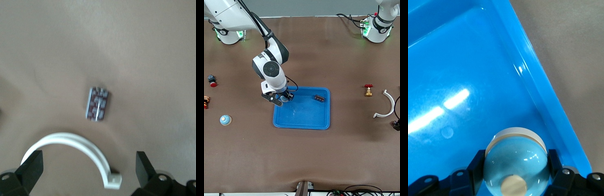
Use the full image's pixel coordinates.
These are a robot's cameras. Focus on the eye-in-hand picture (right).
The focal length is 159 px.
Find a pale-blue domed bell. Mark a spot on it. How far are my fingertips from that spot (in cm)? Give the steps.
Where the fingertips would meet: at (516, 156), depth ≈ 16.4 cm
Pale-blue domed bell: at (516, 163), depth ≈ 12.0 cm
Ahead = object depth - fingertip depth = 12.0 - 16.4 = -4.4 cm
Right of the fingertips ≈ 0.2 cm
Down from the fingertips ≈ -1.0 cm
Distance = √(ahead² + right² + down²) = √((-4.4)² + 0.2² + (-1.0)²) = 4.5 cm
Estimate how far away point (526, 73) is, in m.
0.157
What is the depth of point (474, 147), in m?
0.197
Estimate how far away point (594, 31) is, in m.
0.175
